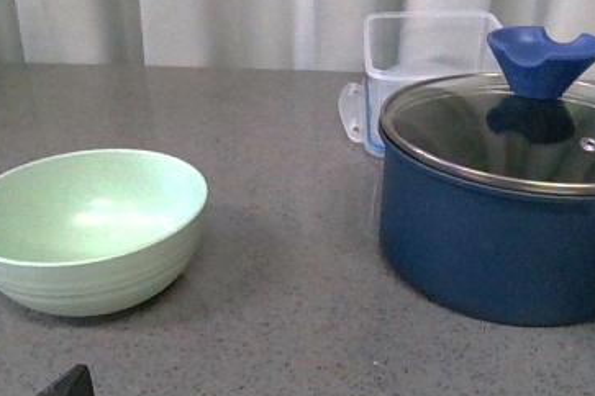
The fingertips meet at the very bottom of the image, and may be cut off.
left/right distance from the fingertips to the green bowl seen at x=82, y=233
A rough figure will do. Answer: 15 cm left
Tell me the distance from the camera to the green bowl. A rough figure will do. Answer: 42 cm
